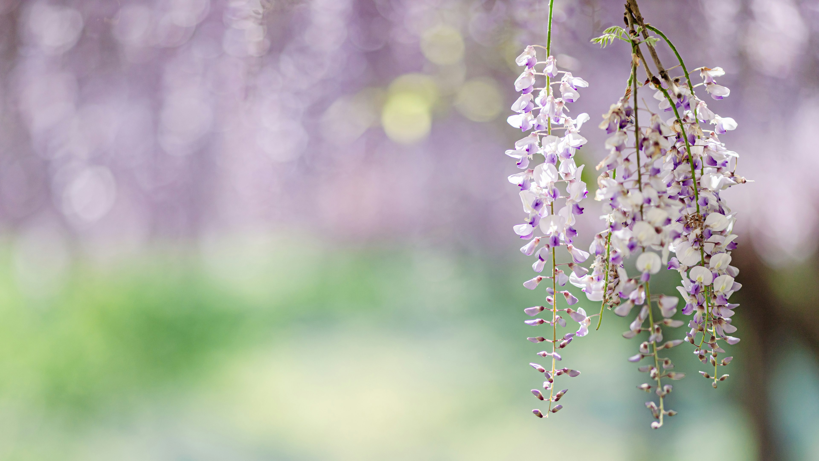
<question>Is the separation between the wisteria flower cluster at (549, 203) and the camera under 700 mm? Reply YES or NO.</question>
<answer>YES.</answer>
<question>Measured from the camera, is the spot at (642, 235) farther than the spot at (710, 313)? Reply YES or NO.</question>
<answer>NO.</answer>
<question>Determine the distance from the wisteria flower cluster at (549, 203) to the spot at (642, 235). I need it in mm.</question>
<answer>84</answer>
